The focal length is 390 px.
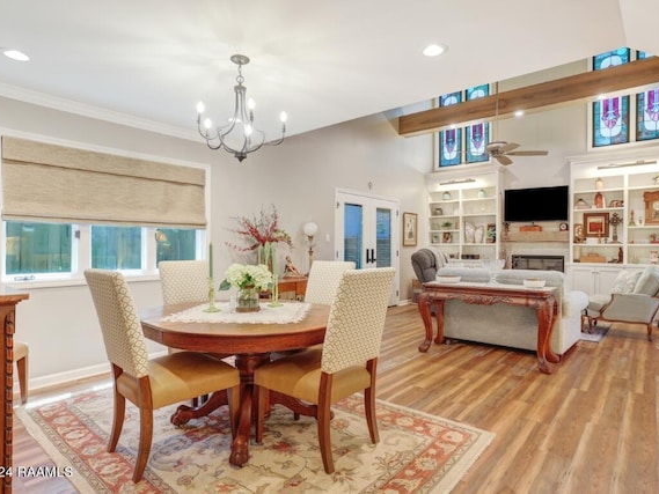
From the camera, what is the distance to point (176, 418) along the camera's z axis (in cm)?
247

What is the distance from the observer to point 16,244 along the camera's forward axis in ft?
10.6

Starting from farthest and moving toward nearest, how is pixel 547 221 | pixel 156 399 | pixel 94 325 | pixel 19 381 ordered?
pixel 547 221, pixel 94 325, pixel 19 381, pixel 156 399

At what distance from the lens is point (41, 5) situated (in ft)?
6.66

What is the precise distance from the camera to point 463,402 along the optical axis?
280 cm

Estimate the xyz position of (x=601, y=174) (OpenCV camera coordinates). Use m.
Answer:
(4.62, -1.24, 6.41)

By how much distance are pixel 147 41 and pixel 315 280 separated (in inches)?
80.1

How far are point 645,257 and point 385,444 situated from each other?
6.24 meters

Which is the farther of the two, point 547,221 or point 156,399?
point 547,221

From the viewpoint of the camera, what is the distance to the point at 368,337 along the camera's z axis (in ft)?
6.82

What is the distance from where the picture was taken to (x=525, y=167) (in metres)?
7.24

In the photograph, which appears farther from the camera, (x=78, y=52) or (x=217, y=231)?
(x=217, y=231)

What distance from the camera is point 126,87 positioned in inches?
121

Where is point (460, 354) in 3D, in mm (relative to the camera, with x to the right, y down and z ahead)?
(1389, 1140, 4042)

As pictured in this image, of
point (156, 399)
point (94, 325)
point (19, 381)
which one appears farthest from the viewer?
point (94, 325)

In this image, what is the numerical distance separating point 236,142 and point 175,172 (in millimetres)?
903

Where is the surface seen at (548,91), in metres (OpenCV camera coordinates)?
(3.05, -2.16, 5.29)

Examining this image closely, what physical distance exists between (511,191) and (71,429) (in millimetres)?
7401

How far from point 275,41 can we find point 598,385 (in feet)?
11.7

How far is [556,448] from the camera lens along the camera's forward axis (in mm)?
2134

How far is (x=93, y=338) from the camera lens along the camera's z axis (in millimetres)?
3578

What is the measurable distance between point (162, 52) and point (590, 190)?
6.86m

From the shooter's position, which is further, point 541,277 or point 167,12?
point 541,277
